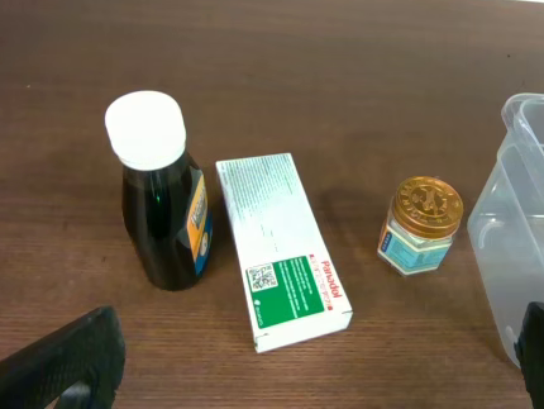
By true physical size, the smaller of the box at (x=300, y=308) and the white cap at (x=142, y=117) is the white cap.
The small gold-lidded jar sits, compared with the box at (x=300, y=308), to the right in the photo.
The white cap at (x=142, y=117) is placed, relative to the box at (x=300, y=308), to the left in this shot.
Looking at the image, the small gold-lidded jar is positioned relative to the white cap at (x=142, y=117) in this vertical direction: down.
